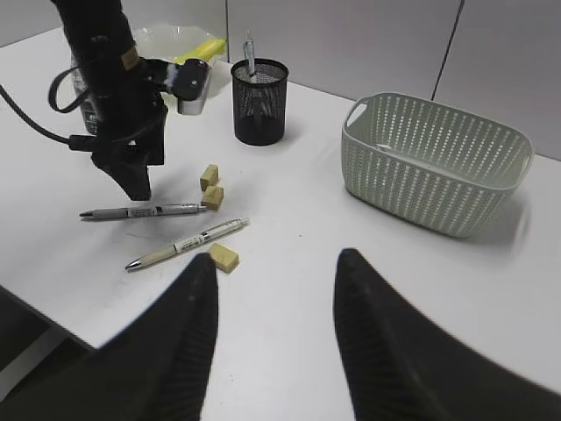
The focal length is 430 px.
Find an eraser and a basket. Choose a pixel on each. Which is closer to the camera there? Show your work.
Eraser: pixel (226, 259), depth ≈ 45.4 cm
Basket: pixel (474, 161), depth ≈ 57.5 cm
Comparison: 45.4 < 57.5
Answer: eraser
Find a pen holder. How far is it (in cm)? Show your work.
Pixel: (259, 100)
Edges: (259, 59), (259, 145)
Apparent size = 145 - 59 = 86 px
Actual size ≈ 12.4 cm
Distance from the camera = focal length × actual size / apparent size = 430 × 12.4 / 86 = 62.0 cm
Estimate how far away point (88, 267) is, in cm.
45.4
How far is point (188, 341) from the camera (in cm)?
8.6
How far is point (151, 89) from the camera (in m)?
0.41
